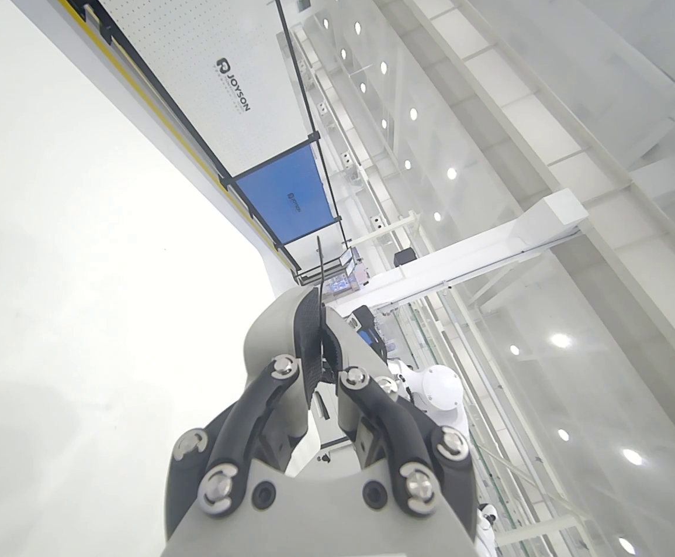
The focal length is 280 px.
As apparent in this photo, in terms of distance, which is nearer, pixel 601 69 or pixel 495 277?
pixel 601 69

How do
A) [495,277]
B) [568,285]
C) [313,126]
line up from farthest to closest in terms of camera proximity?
[495,277]
[568,285]
[313,126]

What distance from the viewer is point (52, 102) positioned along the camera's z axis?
0.267 meters

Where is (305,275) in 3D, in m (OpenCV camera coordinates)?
(-0.559, -0.032, 4.612)

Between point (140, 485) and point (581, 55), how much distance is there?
4402 mm

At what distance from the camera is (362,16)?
5.766 m

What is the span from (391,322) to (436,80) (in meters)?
4.432

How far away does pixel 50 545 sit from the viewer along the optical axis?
0.116 meters

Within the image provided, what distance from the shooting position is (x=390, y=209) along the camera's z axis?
6267mm

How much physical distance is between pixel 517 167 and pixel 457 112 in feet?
4.769

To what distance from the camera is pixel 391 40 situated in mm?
5301

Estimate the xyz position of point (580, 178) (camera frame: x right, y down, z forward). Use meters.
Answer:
(2.682, -1.093, 3.190)

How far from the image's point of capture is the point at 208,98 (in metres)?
2.026

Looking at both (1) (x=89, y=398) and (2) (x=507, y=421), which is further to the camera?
(2) (x=507, y=421)

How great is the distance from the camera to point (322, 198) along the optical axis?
10.785 ft

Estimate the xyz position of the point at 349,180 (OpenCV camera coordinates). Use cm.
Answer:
(24.8, -218.4, 624.5)

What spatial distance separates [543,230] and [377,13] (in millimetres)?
5079

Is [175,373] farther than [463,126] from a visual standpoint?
No

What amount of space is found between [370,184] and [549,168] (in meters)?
3.658

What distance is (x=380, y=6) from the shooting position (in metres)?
5.245

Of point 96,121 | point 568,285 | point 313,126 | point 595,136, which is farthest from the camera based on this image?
point 568,285

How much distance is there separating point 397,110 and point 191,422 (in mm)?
6458

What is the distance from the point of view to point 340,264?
14.936 ft
